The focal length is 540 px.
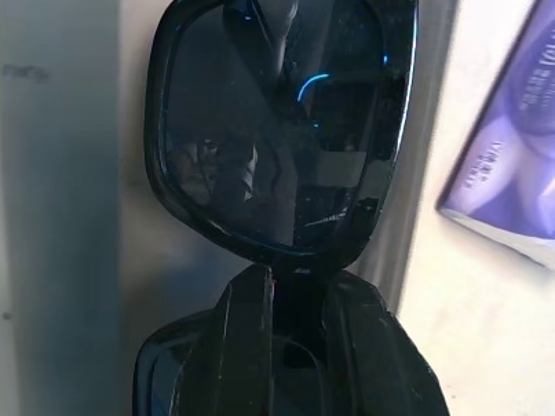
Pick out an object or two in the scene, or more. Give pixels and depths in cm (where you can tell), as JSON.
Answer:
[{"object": "open grey oblong glasses case", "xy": [54, 225]}, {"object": "black plastic sunglasses", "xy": [280, 116], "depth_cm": 11.4}]

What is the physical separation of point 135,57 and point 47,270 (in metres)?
0.06

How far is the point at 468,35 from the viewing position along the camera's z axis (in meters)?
0.19

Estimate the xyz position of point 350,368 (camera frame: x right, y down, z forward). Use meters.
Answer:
(0.012, 0.026, 0.088)

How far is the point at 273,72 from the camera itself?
4.42 inches

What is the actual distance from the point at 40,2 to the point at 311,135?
0.06m

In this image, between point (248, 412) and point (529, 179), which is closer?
point (248, 412)

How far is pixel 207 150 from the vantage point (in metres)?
0.12

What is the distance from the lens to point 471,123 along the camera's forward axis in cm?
20.8

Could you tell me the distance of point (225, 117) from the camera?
0.12m

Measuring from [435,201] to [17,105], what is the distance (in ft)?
0.51

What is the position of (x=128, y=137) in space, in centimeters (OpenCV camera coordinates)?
(-3.7, -1.8, 13.5)

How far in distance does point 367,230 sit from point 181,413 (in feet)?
0.18

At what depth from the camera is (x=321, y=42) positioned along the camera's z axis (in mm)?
109

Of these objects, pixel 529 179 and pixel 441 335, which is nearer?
pixel 529 179

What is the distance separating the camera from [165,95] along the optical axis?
0.380 ft

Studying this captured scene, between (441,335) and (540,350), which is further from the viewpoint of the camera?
(540,350)

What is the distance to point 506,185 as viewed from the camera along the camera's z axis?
190 mm
